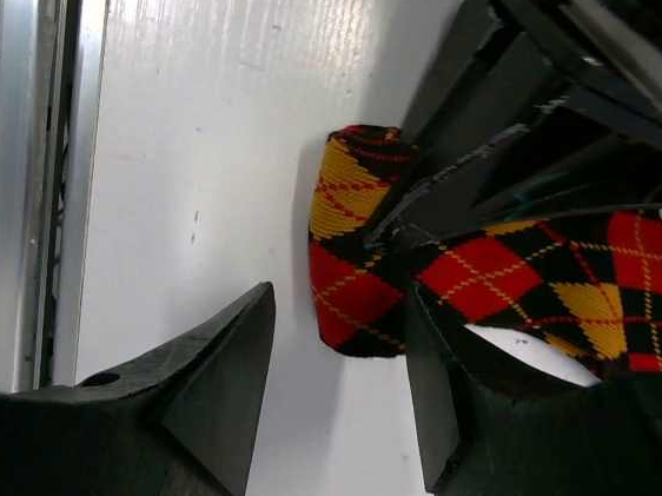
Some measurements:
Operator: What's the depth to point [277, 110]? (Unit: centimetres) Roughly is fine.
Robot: ~16 cm.
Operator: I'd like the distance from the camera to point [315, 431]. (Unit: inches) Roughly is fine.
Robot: ~8 in.
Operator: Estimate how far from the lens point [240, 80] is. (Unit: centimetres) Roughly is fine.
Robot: ~15 cm.
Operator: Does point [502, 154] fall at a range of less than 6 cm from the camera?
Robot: No.
